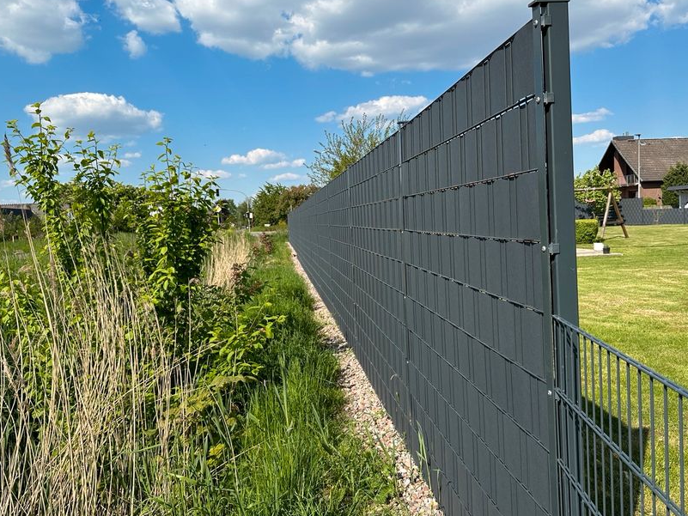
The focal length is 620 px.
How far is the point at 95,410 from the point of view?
2.87m

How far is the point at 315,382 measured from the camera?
4789 millimetres

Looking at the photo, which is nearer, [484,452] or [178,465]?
[484,452]

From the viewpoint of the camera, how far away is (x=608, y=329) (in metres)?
7.40

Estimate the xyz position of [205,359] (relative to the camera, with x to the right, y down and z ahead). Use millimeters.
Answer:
(-1057, 775, 4731)

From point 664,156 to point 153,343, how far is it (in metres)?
52.8

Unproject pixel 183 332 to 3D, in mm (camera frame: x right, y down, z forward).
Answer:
(-1211, 563, 4664)

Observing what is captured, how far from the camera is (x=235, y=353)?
14.5 ft

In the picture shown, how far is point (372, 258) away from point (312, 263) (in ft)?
31.6

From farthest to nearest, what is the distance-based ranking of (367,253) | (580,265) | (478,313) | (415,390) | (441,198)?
(580,265), (367,253), (415,390), (441,198), (478,313)

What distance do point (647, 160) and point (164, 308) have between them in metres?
50.9

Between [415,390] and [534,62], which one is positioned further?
[415,390]

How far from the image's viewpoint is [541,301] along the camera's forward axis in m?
1.74

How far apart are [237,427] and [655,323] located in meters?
5.77

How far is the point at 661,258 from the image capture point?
1556cm

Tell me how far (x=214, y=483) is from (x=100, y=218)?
235 centimetres

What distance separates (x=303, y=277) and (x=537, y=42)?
14.9m

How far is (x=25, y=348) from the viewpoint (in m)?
4.50

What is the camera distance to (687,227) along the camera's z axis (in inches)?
1213

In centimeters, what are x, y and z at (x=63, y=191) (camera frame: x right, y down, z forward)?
(-210, -49, 463)

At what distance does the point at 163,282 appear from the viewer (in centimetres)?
461

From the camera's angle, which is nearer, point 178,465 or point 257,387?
point 178,465

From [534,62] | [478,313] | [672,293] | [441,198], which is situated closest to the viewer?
[534,62]
